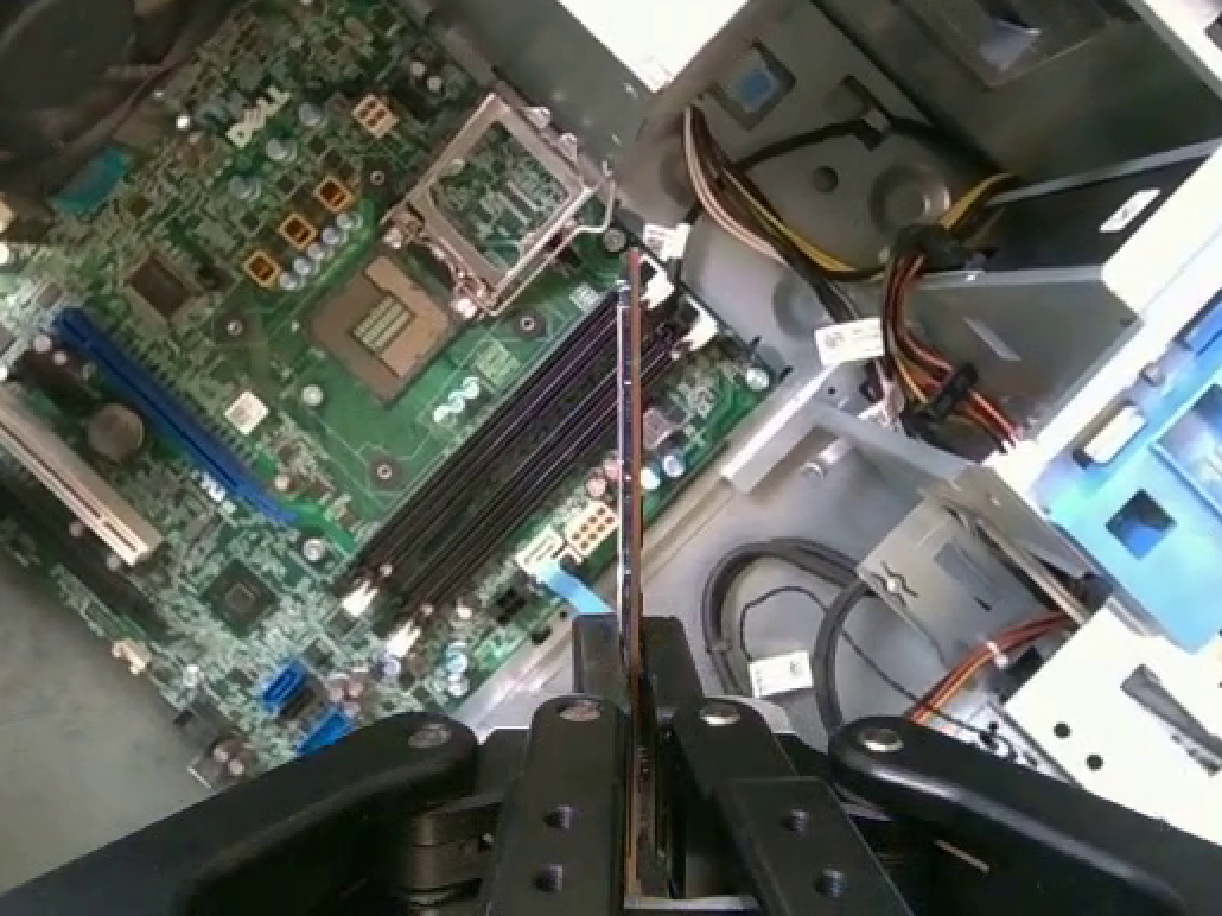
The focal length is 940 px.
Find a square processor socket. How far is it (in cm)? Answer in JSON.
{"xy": [380, 321], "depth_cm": 33.9}
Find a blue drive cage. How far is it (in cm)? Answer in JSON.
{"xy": [1192, 518], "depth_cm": 18.8}
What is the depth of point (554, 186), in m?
0.337
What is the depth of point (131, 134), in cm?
33.2
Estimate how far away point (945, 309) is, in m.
0.293
